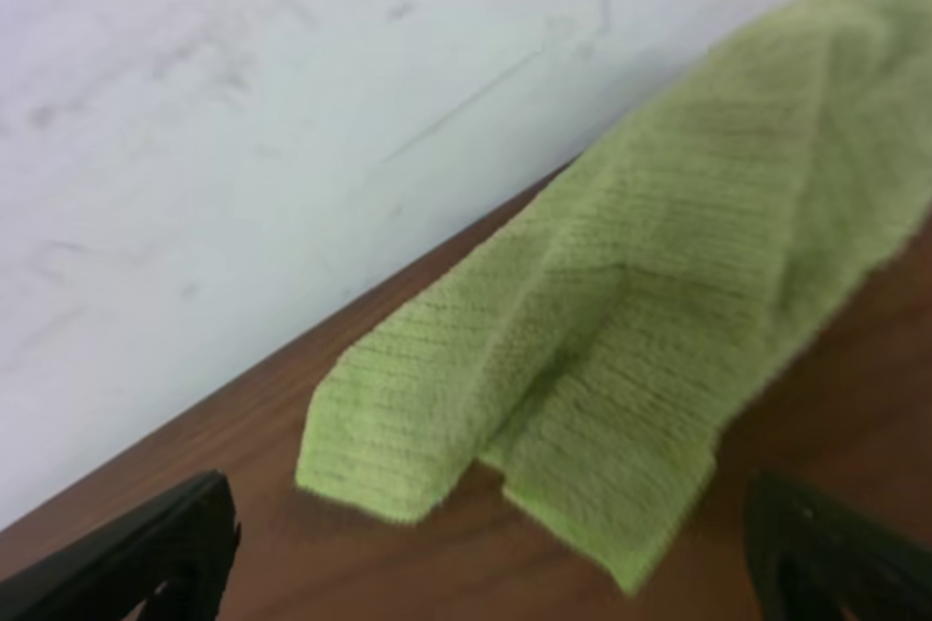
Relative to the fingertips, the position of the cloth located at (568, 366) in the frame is higher.
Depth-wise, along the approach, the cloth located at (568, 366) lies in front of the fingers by 8.2 centimeters.
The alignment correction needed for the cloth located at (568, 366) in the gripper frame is 2.7 centimeters right and 2.0 centimeters down.
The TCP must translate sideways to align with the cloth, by 2.7 centimeters right.
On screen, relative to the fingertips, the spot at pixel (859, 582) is lower.
